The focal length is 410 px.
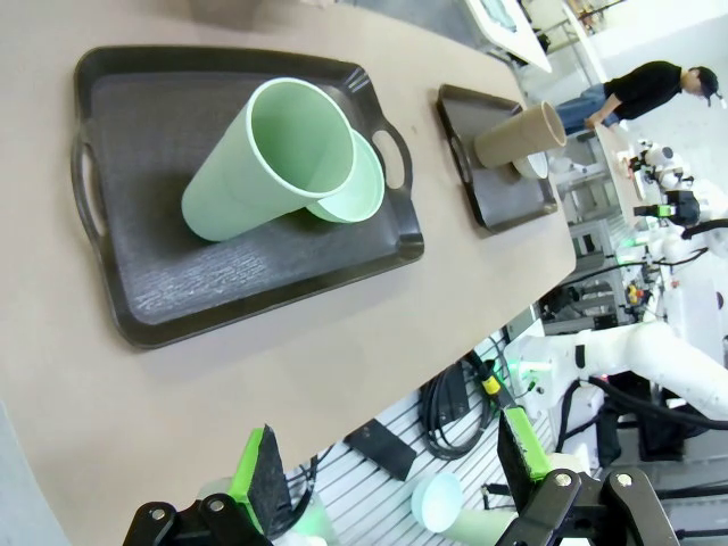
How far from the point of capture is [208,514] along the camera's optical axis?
86mm

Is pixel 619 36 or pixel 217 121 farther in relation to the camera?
pixel 619 36

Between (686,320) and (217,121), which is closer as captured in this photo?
(217,121)

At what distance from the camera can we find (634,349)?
753 millimetres

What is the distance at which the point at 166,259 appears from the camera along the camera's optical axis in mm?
339

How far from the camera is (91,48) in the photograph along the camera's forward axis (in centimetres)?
30.6

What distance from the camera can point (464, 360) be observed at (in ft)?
2.683

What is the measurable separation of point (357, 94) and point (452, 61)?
1.201ft

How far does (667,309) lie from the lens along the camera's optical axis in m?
2.402

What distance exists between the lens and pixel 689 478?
2.354 m

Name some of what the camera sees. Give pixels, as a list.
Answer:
- green tumbler (267, 159)

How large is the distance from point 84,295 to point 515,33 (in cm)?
149.7

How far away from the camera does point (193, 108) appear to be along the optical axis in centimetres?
37.6

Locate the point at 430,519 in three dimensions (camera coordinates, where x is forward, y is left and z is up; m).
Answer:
(0.625, -0.118, -0.415)

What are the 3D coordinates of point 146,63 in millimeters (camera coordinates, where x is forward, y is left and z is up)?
(335, 217, 217)

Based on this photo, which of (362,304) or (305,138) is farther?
(362,304)

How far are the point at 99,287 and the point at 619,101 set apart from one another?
99.23 inches

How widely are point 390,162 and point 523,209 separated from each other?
404 mm
